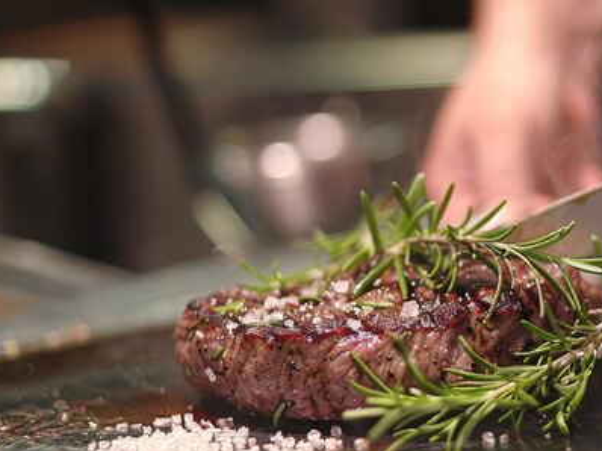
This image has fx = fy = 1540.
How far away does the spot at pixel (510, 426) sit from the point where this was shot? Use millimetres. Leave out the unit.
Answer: 427
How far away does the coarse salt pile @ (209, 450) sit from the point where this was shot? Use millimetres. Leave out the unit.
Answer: 415
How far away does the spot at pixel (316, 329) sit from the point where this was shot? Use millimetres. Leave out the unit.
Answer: 432
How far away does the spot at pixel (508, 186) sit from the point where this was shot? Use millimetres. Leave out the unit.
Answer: 602
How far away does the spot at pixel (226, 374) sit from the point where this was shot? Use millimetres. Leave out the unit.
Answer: 441
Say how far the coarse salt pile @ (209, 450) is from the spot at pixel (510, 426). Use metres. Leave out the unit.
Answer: 0.083
